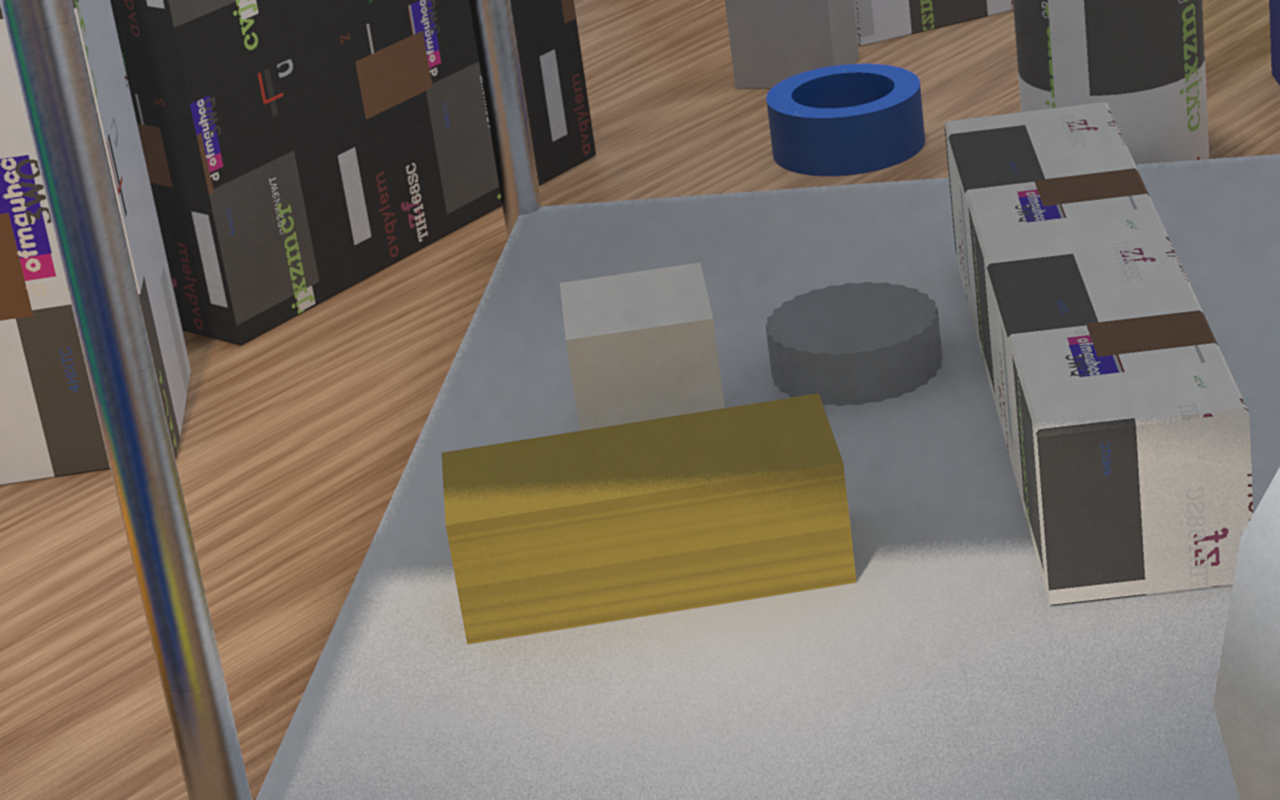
pixel (1027, 299) distance to camera ... 61cm
range pixel (174, 721) to the block @ (647, 518) ... 12cm
camera-to-cap @ (854, 343) distance ... 67cm
range to the block @ (647, 518) ... 58cm
the box @ (1097, 359) depth (from camera) ... 58cm
pixel (323, 156) z-depth ... 80cm
camera depth of pixel (293, 147) ... 79cm
lens-to-pixel (187, 658) distance ... 51cm
